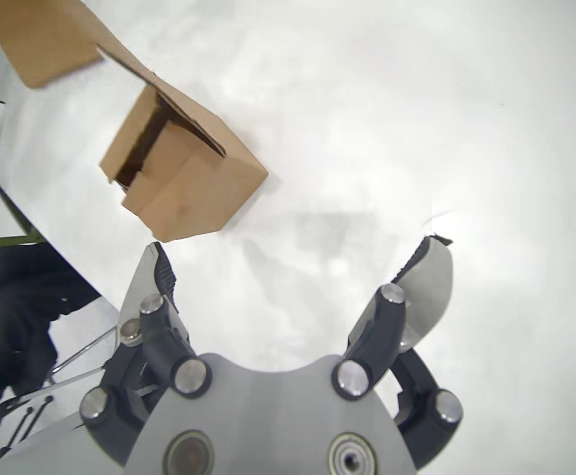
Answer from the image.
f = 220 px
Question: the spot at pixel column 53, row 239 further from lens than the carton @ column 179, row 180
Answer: Yes

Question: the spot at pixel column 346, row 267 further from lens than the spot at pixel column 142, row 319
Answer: Yes

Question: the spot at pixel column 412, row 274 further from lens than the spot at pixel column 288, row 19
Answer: No

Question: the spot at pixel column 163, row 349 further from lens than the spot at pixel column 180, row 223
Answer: No

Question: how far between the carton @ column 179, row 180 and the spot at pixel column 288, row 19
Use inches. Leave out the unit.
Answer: 7.4

